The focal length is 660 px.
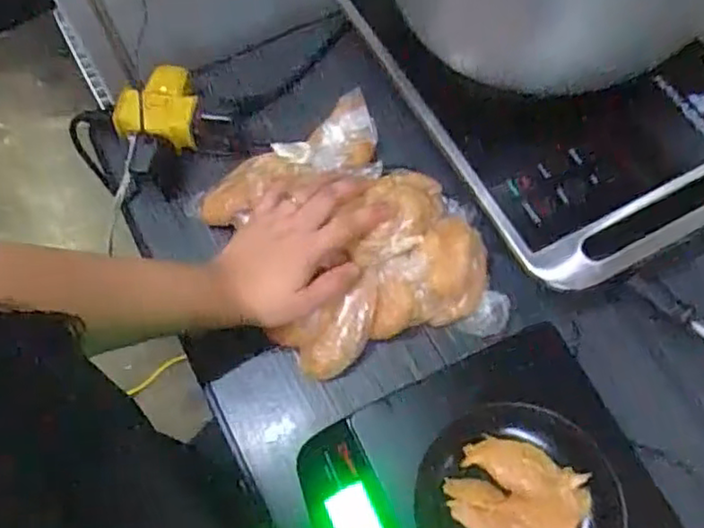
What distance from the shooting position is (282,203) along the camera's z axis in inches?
21.36

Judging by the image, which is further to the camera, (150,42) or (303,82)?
(150,42)

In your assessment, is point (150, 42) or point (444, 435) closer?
point (444, 435)

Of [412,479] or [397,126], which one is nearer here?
[412,479]

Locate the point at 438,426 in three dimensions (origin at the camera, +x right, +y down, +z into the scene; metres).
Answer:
(0.063, 0.118, 0.478)

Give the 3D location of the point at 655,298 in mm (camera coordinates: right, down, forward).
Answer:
(255, 29, 555)

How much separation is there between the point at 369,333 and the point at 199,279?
0.15m

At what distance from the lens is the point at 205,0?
929 mm

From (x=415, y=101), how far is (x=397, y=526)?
36.8 centimetres

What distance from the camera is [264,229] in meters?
0.54

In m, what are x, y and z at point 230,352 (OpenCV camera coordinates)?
(-0.101, 0.074, 0.543)

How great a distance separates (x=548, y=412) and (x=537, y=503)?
0.203 ft

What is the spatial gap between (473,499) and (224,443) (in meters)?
0.21

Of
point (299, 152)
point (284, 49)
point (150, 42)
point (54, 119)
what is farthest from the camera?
point (54, 119)

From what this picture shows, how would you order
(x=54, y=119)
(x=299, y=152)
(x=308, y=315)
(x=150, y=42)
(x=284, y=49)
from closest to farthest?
1. (x=308, y=315)
2. (x=299, y=152)
3. (x=284, y=49)
4. (x=150, y=42)
5. (x=54, y=119)

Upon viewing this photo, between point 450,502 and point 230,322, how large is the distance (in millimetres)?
217

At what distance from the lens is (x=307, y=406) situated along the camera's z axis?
1.811 ft

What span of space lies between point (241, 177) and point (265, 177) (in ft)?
0.09

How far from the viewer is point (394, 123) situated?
0.63 meters

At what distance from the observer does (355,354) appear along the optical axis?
21.72 inches

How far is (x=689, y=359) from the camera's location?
1.820 ft

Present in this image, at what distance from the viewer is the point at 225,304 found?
0.52m

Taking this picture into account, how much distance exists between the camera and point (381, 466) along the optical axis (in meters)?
0.48
